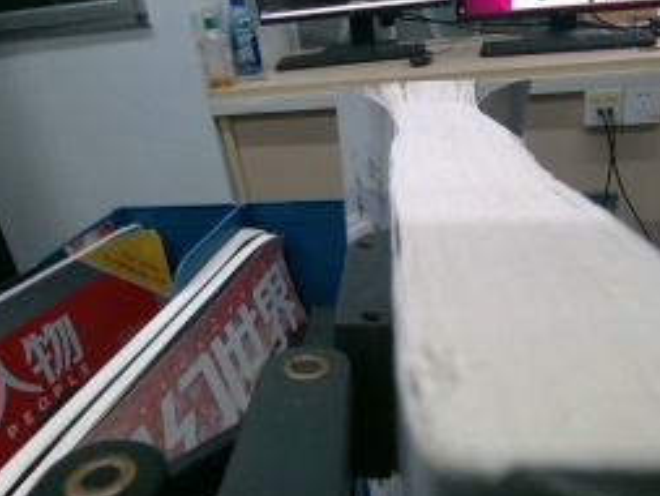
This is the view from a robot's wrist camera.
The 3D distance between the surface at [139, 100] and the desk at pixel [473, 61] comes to 86.9 centimetres.
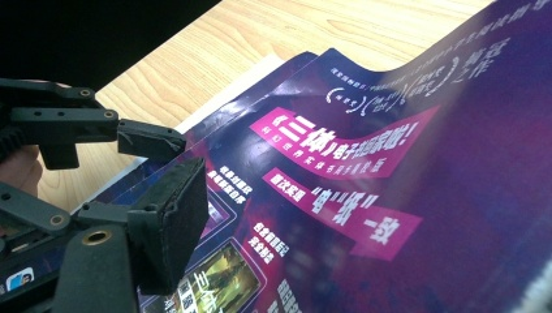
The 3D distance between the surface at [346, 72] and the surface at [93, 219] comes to 16.6 centimetres.
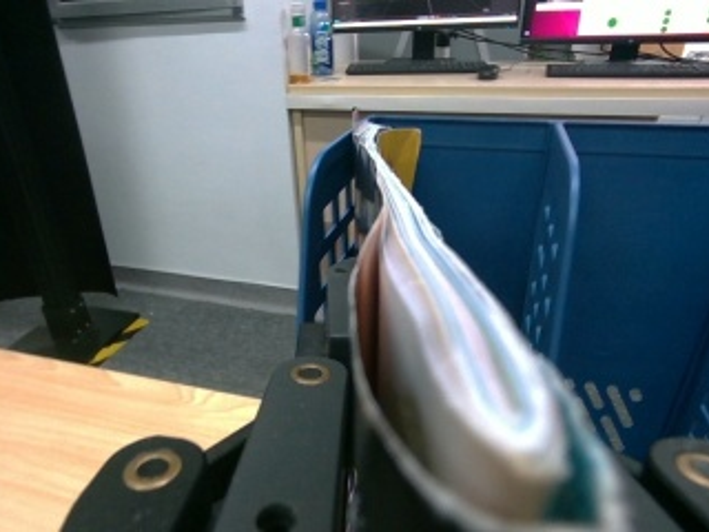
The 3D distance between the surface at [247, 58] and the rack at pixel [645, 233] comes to 130.2 centimetres.
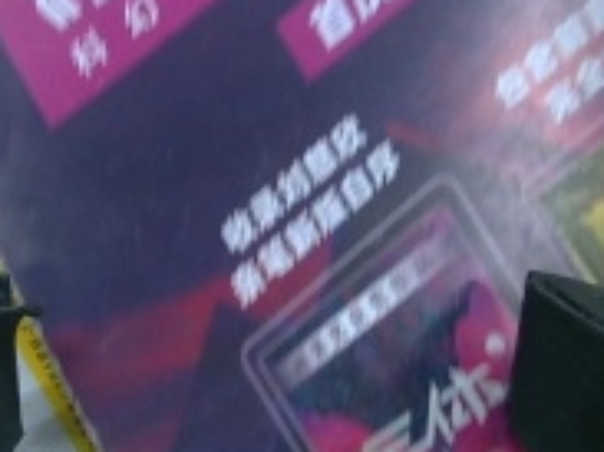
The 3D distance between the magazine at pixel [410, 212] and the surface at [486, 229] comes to 1.2 centimetres.
